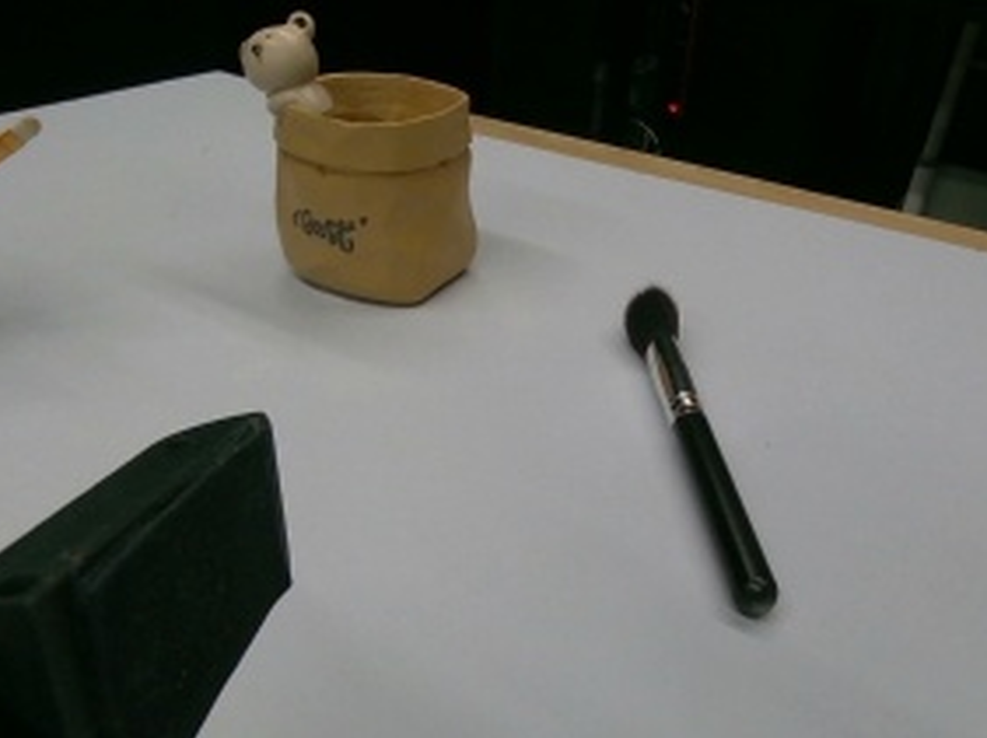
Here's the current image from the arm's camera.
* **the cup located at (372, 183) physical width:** 0.077 m
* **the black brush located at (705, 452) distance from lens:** 0.228 m
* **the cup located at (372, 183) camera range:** 0.289 m
